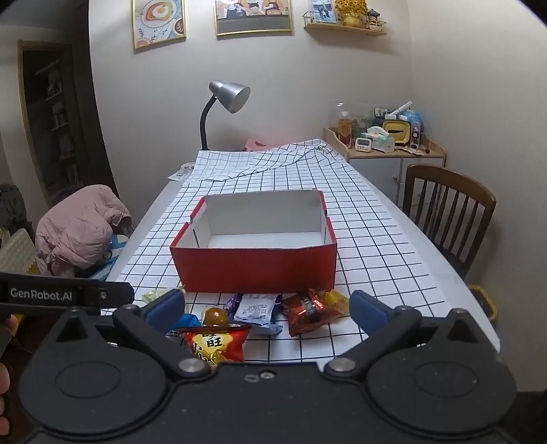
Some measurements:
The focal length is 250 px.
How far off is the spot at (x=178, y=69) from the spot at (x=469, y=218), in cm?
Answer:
158.7
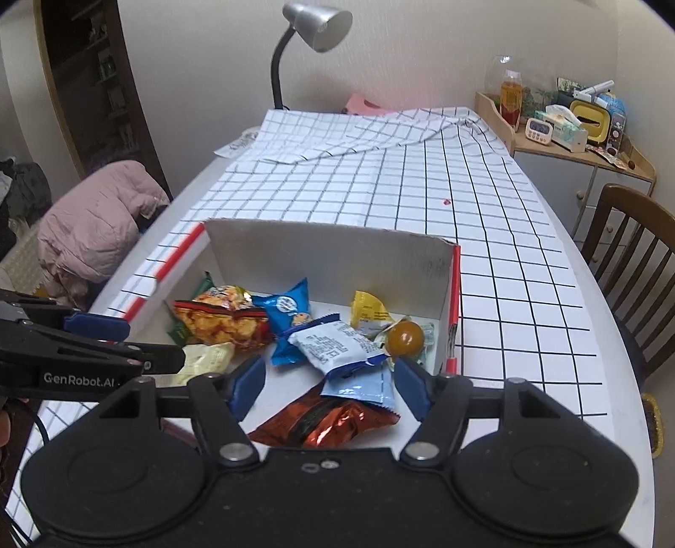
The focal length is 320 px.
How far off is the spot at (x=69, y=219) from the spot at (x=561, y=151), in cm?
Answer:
155.3
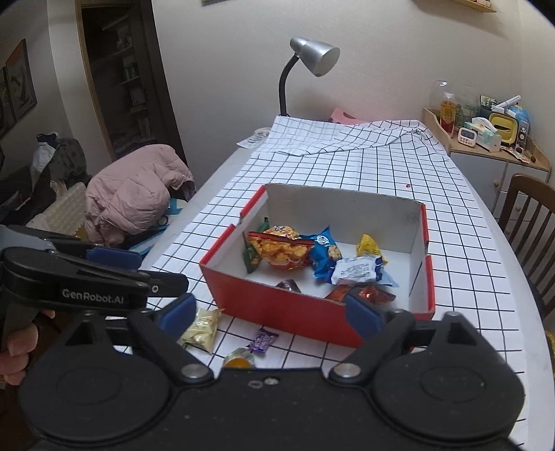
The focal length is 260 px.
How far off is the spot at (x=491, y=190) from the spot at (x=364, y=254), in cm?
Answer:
85.0
